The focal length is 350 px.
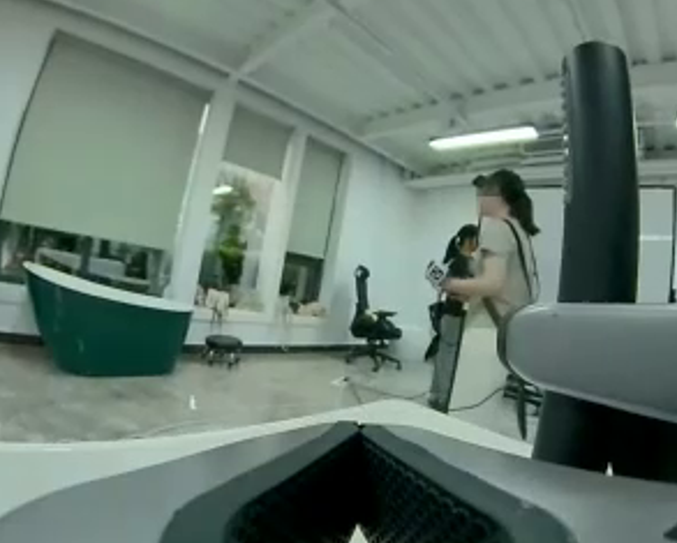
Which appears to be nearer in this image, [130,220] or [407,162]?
[130,220]

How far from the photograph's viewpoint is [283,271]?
13.176 feet

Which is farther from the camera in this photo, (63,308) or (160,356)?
(160,356)

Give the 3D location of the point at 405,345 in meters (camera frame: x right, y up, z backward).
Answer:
(0.839, -0.938, -4.295)

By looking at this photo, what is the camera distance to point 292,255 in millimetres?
4115

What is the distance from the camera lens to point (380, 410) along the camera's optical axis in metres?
1.044

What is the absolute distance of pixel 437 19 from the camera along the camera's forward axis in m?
2.115

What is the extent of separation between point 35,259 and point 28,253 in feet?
0.266

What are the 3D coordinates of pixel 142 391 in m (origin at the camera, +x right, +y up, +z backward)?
(-1.302, -0.805, -2.102)

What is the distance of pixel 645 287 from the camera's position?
1503 millimetres

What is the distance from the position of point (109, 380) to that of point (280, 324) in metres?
2.039

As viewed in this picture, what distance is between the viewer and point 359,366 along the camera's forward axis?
3877 mm

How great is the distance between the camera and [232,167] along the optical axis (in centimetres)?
342.3

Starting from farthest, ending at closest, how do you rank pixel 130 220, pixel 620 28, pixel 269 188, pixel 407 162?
pixel 407 162 > pixel 269 188 > pixel 130 220 > pixel 620 28

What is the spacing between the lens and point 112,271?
2853mm

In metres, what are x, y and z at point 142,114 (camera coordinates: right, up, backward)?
(-1.795, 1.407, -2.765)

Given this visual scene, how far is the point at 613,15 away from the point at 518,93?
3.629ft

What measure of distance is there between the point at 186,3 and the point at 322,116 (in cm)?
186.4

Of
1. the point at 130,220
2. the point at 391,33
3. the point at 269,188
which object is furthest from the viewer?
the point at 269,188

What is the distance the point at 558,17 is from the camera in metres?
1.772

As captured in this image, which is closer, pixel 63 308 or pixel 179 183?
pixel 63 308

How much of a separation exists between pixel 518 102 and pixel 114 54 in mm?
3614

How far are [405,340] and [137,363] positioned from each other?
3046mm
